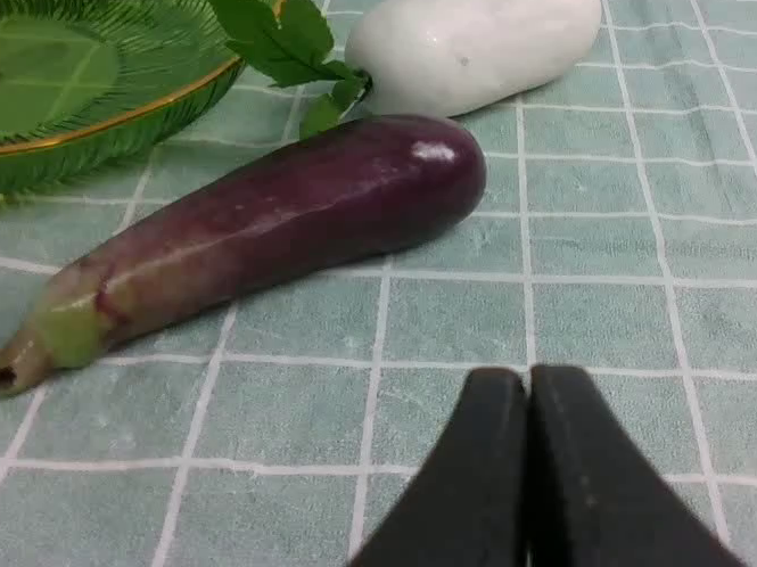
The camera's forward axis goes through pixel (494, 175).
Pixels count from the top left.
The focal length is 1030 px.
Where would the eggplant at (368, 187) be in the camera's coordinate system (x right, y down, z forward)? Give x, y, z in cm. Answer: (-4.1, 0.4, 33.4)
